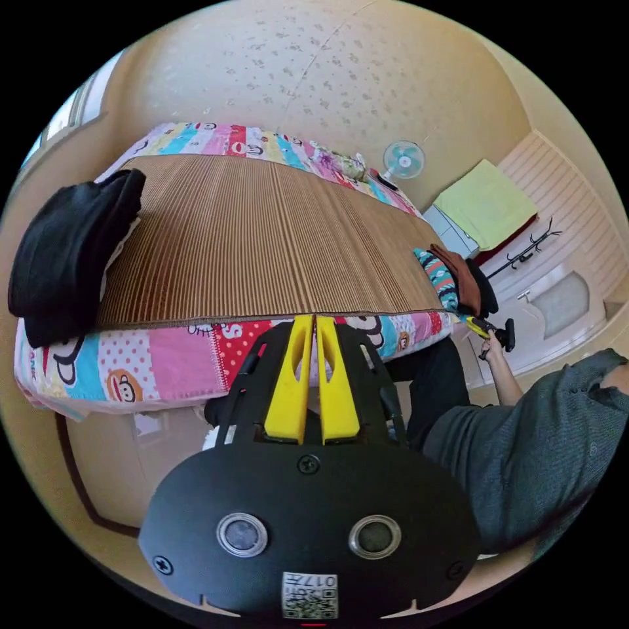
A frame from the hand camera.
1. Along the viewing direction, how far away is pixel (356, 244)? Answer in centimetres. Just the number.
68
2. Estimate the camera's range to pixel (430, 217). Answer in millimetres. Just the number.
2081
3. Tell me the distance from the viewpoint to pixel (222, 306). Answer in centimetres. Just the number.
35
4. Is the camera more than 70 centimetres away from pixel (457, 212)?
yes
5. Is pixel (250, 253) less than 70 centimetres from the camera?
yes
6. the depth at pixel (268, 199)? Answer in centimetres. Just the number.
58
